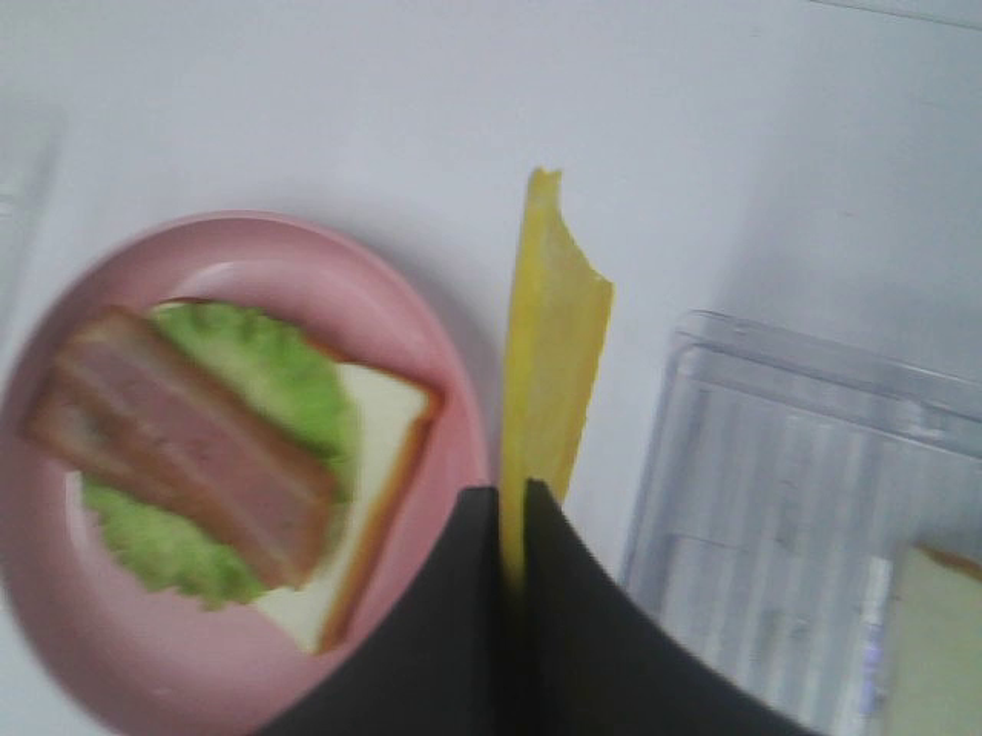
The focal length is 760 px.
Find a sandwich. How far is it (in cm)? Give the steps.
Position in the image: (243, 456)
Edges: (45, 382), (386, 529)
Size in pixels = √((386 − 45)² + (529 − 382)²) = 371 px
Actual size ≈ 15.0 cm
Depth = focal length × actual size / size in pixels = 760 × 15.0 / 371 = 30.7 cm
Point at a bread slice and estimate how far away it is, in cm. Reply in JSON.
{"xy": [396, 410], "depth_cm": 28.6}
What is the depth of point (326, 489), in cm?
27.9
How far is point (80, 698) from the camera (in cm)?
29.1
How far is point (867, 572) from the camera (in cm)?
27.3
